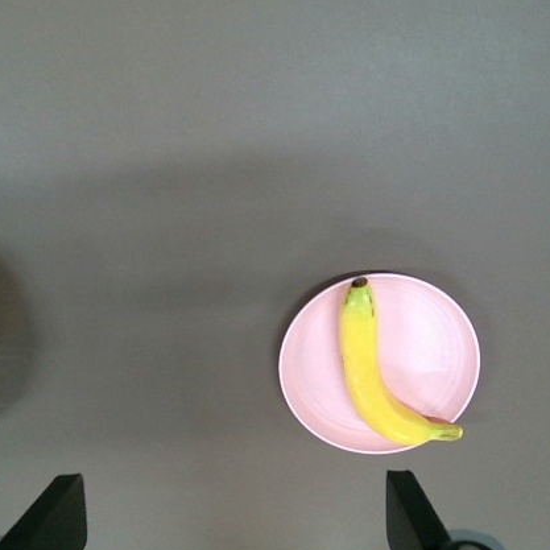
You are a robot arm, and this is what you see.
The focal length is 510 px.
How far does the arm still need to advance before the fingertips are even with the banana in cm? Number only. 34.6
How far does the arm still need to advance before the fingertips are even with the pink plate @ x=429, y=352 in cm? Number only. 35.6
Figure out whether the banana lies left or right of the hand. right
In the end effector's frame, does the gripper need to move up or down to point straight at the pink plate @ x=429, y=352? down
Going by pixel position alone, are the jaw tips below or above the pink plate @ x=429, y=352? below
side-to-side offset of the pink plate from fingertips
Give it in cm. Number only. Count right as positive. 17.8
